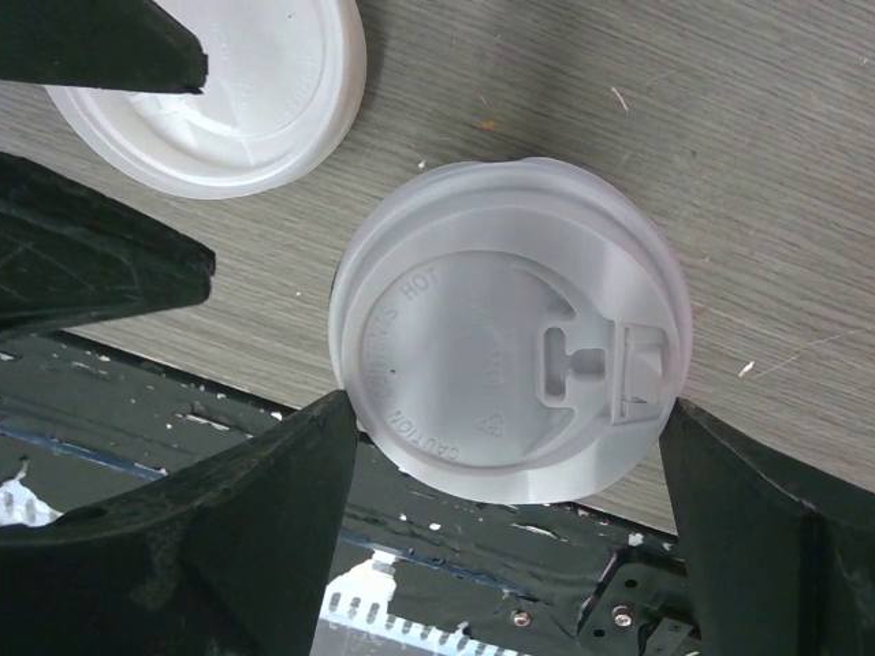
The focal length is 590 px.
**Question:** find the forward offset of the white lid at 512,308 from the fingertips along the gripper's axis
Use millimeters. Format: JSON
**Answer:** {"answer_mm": 6}

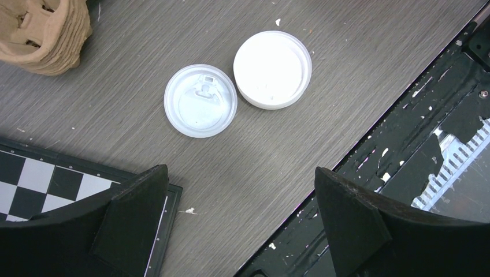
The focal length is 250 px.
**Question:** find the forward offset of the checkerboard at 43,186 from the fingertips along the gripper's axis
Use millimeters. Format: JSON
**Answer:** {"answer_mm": 68}

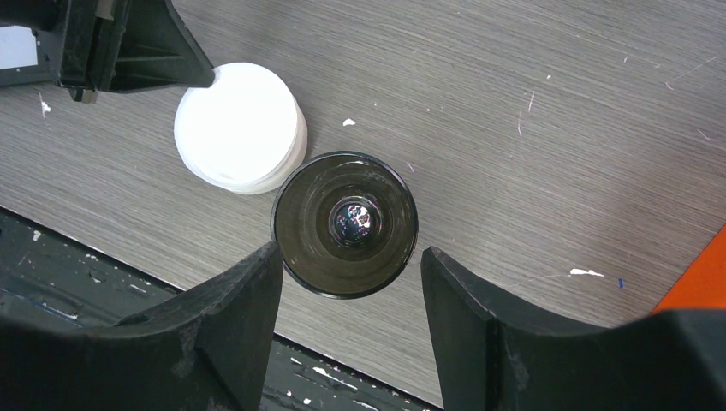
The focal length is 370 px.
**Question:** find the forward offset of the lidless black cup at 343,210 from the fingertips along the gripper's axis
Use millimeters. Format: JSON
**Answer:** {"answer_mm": 68}

